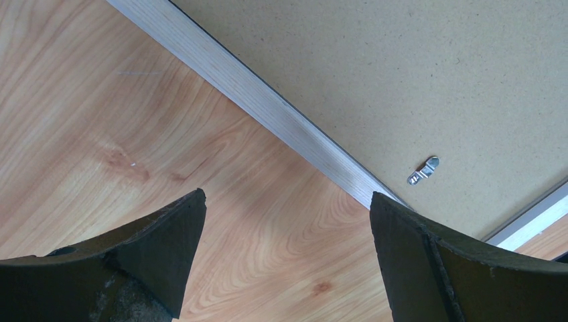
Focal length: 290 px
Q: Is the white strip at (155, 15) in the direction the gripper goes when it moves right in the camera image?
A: No
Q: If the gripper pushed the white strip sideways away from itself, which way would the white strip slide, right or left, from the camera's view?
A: Left
